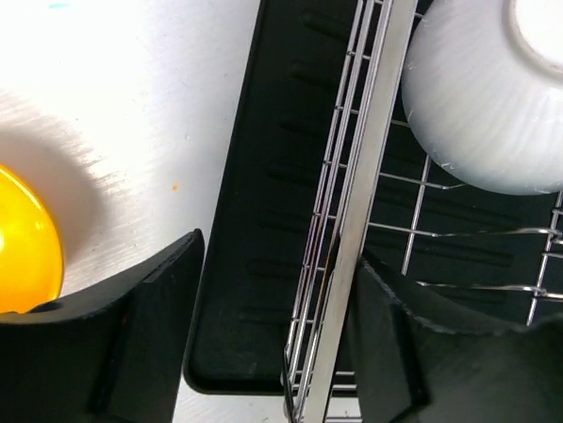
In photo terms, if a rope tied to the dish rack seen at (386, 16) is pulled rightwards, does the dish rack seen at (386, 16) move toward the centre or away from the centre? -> Away from the centre
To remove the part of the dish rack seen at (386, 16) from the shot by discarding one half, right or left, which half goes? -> Right
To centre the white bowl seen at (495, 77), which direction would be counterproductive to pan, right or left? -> Left
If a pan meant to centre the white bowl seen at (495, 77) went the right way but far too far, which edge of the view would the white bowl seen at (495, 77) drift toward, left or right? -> Left
